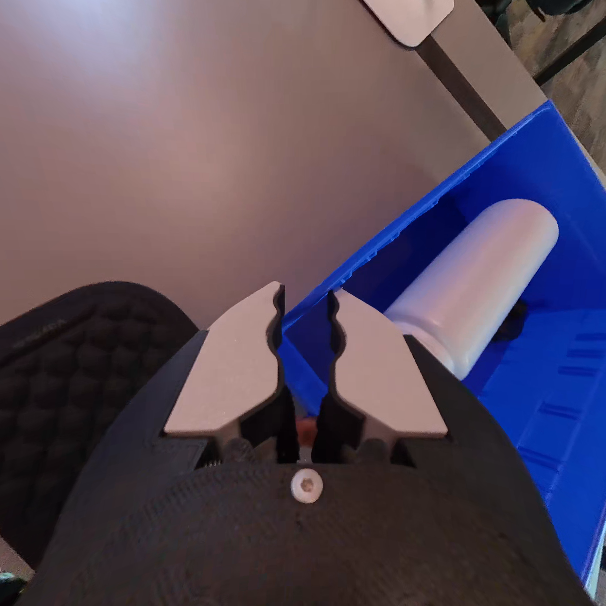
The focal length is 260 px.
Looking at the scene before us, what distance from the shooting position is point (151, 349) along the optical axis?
15.9 cm

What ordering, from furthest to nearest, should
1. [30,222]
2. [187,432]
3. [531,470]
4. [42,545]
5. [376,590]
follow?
[531,470] > [30,222] > [42,545] > [187,432] > [376,590]

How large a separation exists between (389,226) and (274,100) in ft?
0.618

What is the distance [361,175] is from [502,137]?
0.114 m

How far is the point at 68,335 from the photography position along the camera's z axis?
0.147 metres

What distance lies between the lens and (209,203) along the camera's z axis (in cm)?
20.5

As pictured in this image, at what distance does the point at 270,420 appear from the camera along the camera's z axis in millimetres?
73

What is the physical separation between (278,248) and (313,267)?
0.034 meters

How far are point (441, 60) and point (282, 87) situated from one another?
0.797ft

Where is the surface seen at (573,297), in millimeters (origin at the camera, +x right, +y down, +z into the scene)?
(291, -6, 279)

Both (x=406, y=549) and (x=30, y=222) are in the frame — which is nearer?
(x=406, y=549)

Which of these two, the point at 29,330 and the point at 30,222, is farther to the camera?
the point at 30,222

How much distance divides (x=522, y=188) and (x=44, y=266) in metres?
0.391

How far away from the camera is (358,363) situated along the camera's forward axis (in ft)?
0.269

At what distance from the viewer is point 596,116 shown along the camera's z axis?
2059mm

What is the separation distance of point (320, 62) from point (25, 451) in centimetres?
37.7

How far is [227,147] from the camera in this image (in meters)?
0.217

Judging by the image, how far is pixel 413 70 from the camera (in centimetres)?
31.5

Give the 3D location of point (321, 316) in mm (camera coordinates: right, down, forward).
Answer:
(16, 12, 221)

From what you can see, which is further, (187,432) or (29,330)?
(29,330)

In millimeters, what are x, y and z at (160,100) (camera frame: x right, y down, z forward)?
(-109, -155, 205)

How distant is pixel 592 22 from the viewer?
7.677 ft

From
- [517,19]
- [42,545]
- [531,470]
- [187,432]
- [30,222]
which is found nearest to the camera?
[187,432]
